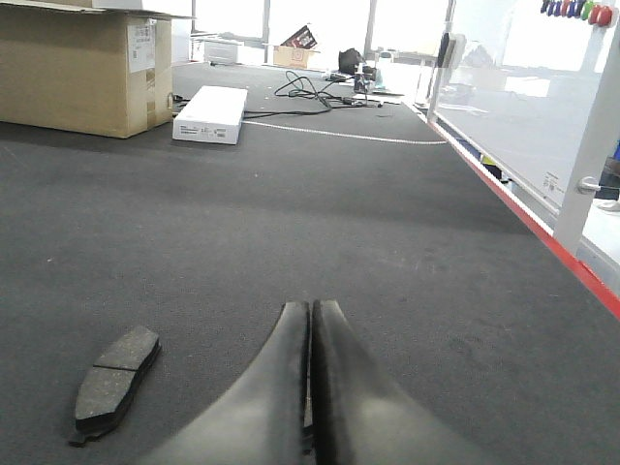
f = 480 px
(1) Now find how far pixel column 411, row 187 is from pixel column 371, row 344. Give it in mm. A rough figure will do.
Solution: approximately 526mm
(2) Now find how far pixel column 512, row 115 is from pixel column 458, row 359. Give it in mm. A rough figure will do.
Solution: approximately 760mm
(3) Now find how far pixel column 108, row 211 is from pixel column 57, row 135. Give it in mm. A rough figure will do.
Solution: approximately 438mm
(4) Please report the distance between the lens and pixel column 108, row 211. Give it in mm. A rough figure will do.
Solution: approximately 647mm
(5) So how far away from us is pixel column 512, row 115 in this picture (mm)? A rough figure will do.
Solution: approximately 1027mm
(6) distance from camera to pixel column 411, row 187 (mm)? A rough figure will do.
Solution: approximately 906mm
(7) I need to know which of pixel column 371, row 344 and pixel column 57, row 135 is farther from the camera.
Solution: pixel column 57, row 135
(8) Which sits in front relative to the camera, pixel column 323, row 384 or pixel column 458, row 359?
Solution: pixel column 323, row 384
